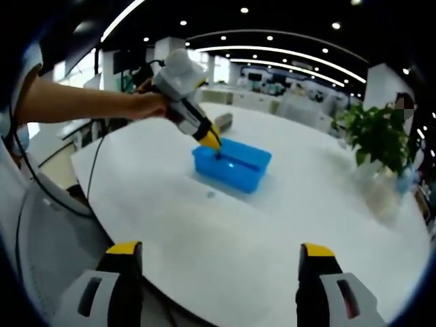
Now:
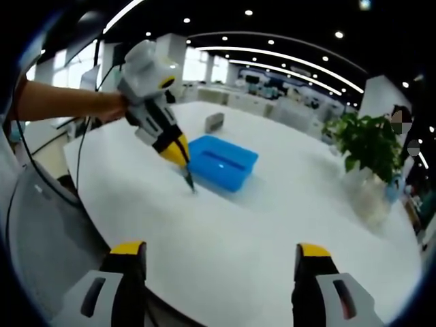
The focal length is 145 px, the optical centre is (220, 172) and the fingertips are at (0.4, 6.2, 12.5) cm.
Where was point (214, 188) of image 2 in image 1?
[228, 190]
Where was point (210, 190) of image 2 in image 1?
[224, 192]
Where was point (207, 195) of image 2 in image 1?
[221, 197]
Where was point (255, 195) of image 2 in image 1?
[271, 195]
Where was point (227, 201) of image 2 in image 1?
[241, 202]
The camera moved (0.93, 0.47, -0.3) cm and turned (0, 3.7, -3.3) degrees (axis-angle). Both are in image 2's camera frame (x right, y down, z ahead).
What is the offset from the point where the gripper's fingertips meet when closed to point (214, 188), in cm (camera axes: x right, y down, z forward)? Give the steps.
Match in image 1: (228, 190)
Lens distortion: small
With the camera's turn undone = (228, 190) rotated by (0, -3.7, 3.3) degrees = (218, 190)
Shift in x = 218 − 214 = 4 px, too small to triangulate
Estimated depth ≈ 31.6 cm
Right of the camera = (x − centre x) × depth / focal length = (214 − 220) × 31.6 / 145 = -1.3 cm
Down from the camera = (y − centre y) × depth / focal length = (188 − 172) × 31.6 / 145 = 3.5 cm
From the fingertips = (right, down, depth) − fingertips = (-1.3, 3.5, 31.6) − (0.4, 6.2, 12.5) = (-1.7, -2.7, 19.1) cm
Between the fingers? no
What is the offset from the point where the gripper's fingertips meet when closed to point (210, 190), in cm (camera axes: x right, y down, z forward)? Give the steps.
Match in image 1: (224, 192)
Lens distortion: small
With the camera's turn undone = (224, 192) rotated by (0, -3.7, 3.3) degrees = (213, 192)
Shift in x = 213 − 210 = 3 px, too small to triangulate
Estimated depth ≈ 30.8 cm
Right of the camera = (x − centre x) × depth / focal length = (210 − 220) × 30.8 / 145 = -2.1 cm
Down from the camera = (y − centre y) × depth / focal length = (190 − 172) × 30.8 / 145 = 3.8 cm
From the fingertips = (right, down, depth) − fingertips = (-2.1, 3.8, 30.8) − (0.4, 6.2, 12.5) = (-2.5, -2.4, 18.3) cm
Between the fingers? no
